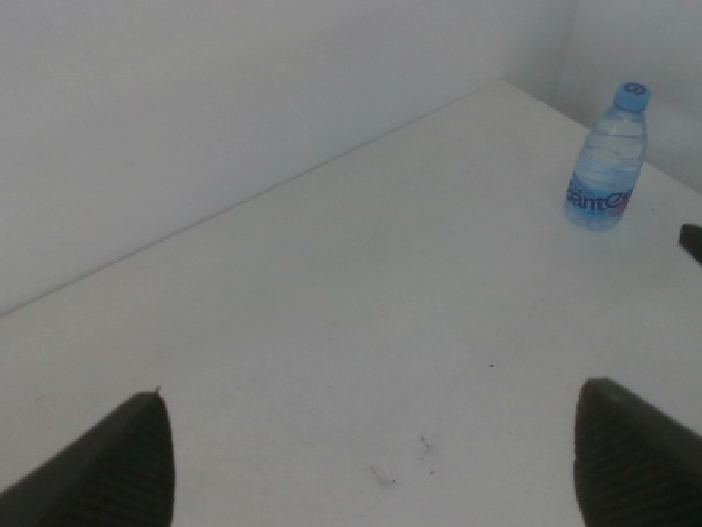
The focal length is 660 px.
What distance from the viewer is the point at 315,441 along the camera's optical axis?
57.1 centimetres

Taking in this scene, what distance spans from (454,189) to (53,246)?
44.5 centimetres

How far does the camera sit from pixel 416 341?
643mm

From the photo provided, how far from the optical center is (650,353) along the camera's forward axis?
2.046 ft

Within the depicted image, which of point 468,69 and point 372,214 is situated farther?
point 468,69

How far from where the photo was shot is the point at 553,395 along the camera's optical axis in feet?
1.953

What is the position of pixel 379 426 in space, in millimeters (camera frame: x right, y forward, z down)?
(25, 580, 143)

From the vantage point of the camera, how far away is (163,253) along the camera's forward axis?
73.1 cm

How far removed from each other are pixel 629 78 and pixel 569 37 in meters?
0.116

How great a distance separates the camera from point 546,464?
0.551 meters

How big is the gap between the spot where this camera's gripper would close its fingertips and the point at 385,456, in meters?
0.461

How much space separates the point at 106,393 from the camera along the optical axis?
0.608 m

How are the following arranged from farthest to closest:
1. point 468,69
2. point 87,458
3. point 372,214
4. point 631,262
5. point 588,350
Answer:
1. point 468,69
2. point 372,214
3. point 631,262
4. point 588,350
5. point 87,458

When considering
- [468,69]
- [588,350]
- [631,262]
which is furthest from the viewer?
[468,69]

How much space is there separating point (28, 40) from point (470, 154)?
1.677ft

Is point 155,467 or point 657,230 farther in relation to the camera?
point 657,230

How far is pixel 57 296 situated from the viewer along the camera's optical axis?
2.259ft

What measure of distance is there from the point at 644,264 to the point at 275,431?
1.374ft

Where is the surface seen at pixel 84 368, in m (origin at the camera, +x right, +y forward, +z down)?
(-0.251, 0.627, 0.099)

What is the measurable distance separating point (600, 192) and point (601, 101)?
38.9 cm

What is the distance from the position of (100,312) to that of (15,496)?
0.627m

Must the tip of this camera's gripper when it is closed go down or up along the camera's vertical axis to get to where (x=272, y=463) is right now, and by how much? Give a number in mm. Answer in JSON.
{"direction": "down", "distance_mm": 137}

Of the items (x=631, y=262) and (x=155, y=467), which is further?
(x=631, y=262)

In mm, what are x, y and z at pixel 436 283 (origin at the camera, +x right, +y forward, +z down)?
(90, 693, 21)

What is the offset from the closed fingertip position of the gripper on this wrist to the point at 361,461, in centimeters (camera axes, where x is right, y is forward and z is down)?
(0.5, 43.7, 13.5)

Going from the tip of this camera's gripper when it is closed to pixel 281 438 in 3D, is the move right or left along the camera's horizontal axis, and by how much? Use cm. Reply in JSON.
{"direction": "left", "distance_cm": 6.4}

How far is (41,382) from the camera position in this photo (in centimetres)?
61.7
